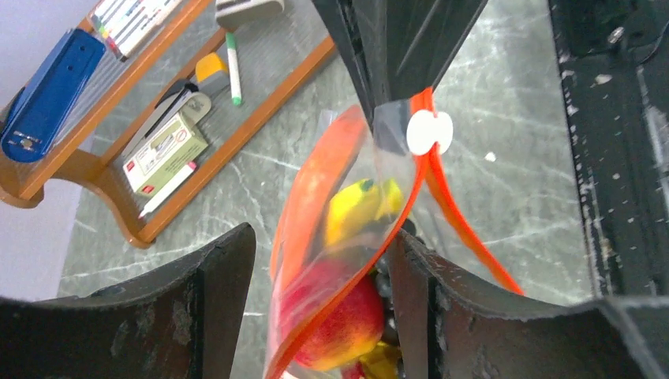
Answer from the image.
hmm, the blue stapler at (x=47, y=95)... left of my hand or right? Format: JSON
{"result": "left"}
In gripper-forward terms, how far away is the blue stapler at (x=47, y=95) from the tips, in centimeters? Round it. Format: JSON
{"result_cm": 22}
